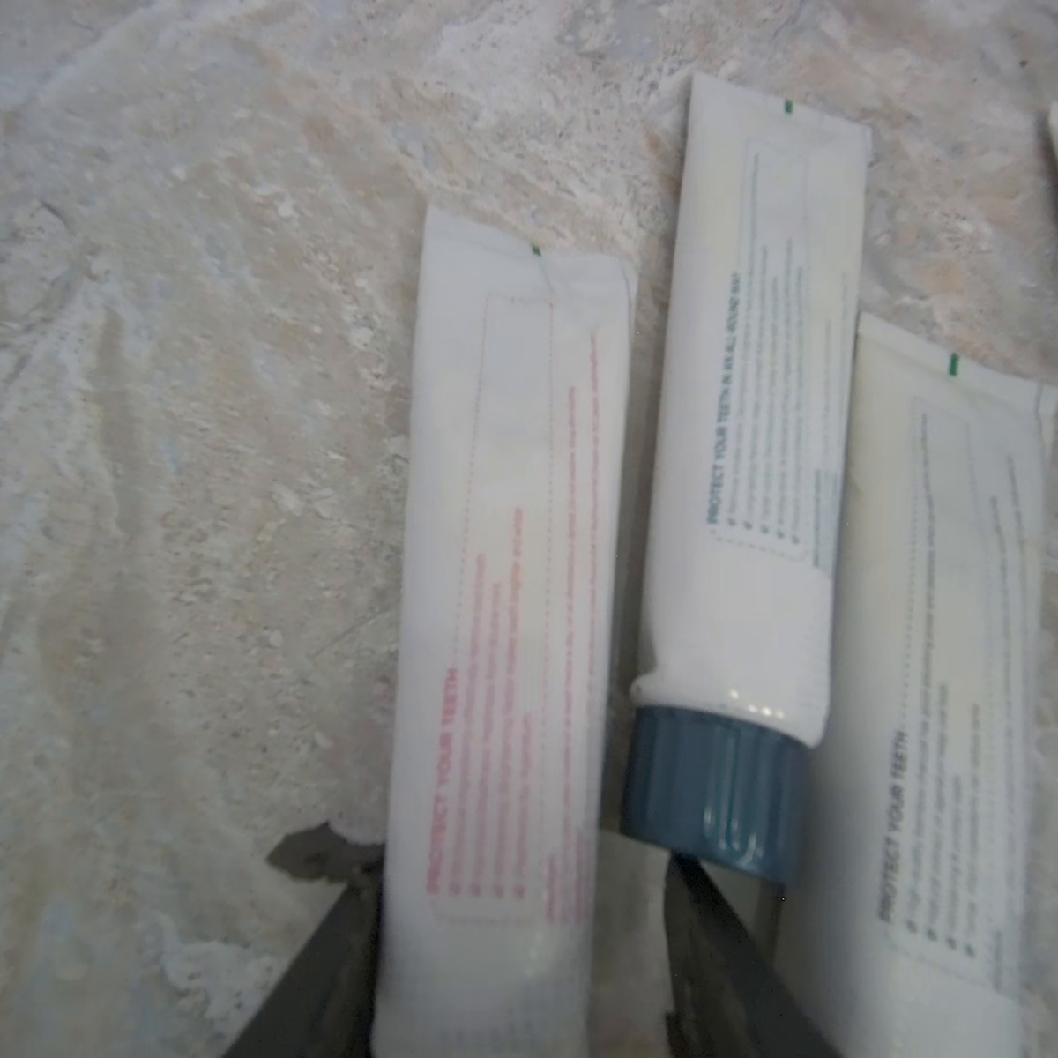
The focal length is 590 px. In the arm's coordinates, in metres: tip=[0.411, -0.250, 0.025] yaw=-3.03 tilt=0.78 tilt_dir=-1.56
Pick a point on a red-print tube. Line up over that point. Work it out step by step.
Red-print tube: at (504, 595)
Where the gripper would land: (537, 865)
Gap right in the picture ≈ -0.007 m
Gap up in the picture ≈ 0.038 m
Picture right, in the arm's axes = (cos(yaw), sin(yaw)) = (cos(-3.03), sin(-3.03)) = (-0.994, -0.111)
Picture up, in the arm's axes = (-sin(yaw), cos(yaw)) = (0.111, -0.994)
Move = gap right * picture right + gap up * picture up = -0.007 * (-0.994, -0.111) + 0.038 * (0.111, -0.994) = (0.011, -0.037) m
Goal = tip + move = (0.411, -0.250) + (0.011, -0.037) = (0.422, -0.287) m
Length of the move = sqrt(0.011^2 + (-0.037)^2) = 0.039 m
Lined up before moving (within 0.02 m)? 0.039 >= 0.02, so no
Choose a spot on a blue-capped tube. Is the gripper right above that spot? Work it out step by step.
Blue-capped tube: at (743, 440)
Where the gripper would land: (537, 865)
Gap right in the picture ≈ 0.037 m
Gap up in the picture ≈ 0.067 m
Picture right, in the arm's axes = (cos(yaw), sin(yaw)) = (cos(-3.03), sin(-3.03)) = (-0.994, -0.111)
Picture up, in the arm's axes = (-sin(yaw), cos(yaw)) = (0.111, -0.994)
Move = gap right * picture right + gap up * picture up = 0.037 * (-0.994, -0.111) + 0.067 * (0.111, -0.994) = (-0.029, -0.071) m
Goal = tip + move = (0.411, -0.250) + (-0.029, -0.071) = (0.382, -0.321) m
Length of the move = sqrt((-0.029)^2 + (-0.071)^2) = 0.077 m
Lined up (within 0.02 m)? 0.077 >= 0.02, so no
